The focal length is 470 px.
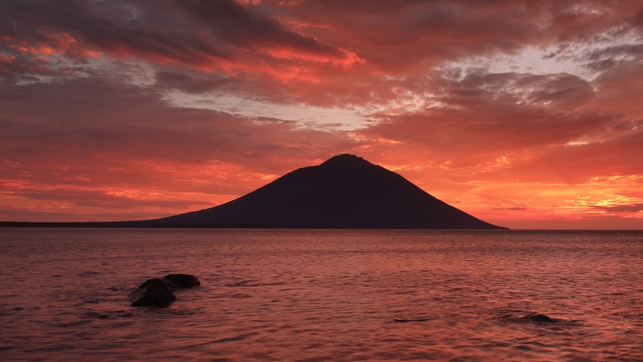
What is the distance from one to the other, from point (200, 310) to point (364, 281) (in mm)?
14919

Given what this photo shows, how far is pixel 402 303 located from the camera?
941 inches

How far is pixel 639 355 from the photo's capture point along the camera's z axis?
1430 centimetres

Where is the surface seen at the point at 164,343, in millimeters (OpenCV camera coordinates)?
(-5175, 5364, 15493)

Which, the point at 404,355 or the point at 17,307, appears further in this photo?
the point at 17,307

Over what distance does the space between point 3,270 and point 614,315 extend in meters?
44.4

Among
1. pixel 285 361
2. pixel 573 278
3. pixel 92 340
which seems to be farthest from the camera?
pixel 573 278

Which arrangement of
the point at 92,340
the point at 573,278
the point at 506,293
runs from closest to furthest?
the point at 92,340
the point at 506,293
the point at 573,278

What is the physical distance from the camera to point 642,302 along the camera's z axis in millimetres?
24648

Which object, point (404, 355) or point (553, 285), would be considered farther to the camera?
point (553, 285)

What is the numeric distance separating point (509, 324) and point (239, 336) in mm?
10594

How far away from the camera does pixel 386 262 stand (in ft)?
173

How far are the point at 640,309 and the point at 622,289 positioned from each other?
860 cm

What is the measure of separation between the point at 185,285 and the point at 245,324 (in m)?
12.4

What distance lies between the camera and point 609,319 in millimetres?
19920

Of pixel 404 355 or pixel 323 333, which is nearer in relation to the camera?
pixel 404 355

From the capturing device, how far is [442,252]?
74.6m

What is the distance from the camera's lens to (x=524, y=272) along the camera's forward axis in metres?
41.3

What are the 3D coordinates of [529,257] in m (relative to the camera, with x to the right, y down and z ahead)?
(28.25, 10.44, 63.37)

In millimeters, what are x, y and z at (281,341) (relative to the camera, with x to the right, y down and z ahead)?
(-1346, 5420, 15828)

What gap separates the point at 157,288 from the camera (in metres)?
24.4

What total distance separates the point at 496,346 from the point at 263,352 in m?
7.49

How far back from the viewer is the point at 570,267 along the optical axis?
47354mm
